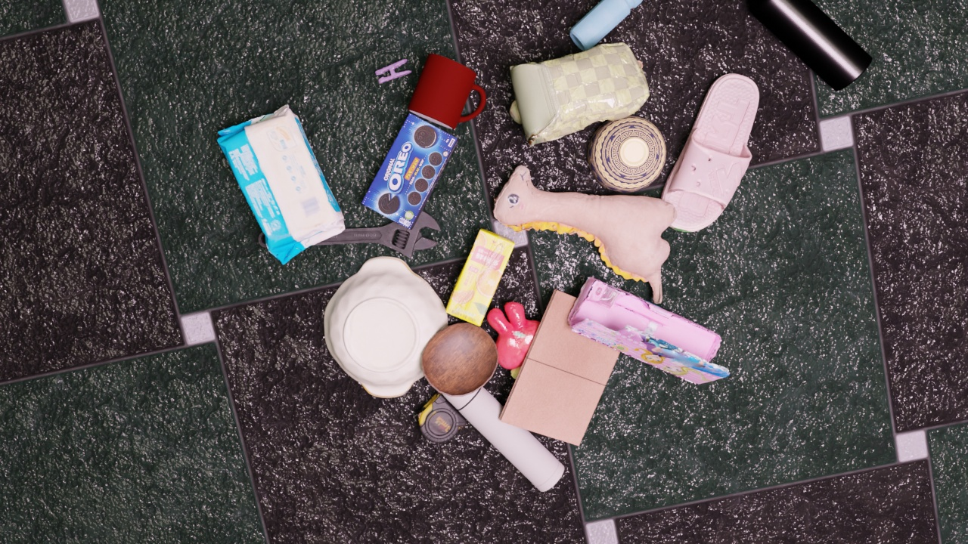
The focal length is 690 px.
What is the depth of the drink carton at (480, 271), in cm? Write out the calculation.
Edge pixels: (498, 234), (461, 320)
Real size ~ 13.7 cm
Size in pixels = sqrt((498 - 461)**2 + (320 - 234)**2) = 94 px
Distance = focal length * real size / size in pixels = 690 * 13.7 / 94 = 100.6 cm
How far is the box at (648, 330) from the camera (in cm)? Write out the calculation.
Edge pixels: (574, 305), (729, 373)
Real size ~ 24.3 cm
Size in pixels = sqrt((729 - 574)**2 + (373 - 305)**2) = 169 px
Distance = focal length * real size / size in pixels = 690 * 24.3 / 169 = 99.2 cm
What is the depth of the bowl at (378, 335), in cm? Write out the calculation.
Edge pixels: (337, 288), (424, 375)
Real size ~ 18.2 cm
Size in pixels = sqrt((424 - 337)**2 + (375 - 288)**2) = 123 px
Distance = focal length * real size / size in pixels = 690 * 18.2 / 123 = 102.1 cm
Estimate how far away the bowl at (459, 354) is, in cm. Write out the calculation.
Edge pixels: (421, 358), (497, 358)
Real size ~ 11.2 cm
Size in pixels = 497 - 421 = 76 px
Distance = focal length * real size / size in pixels = 690 * 11.2 / 76 = 101.7 cm
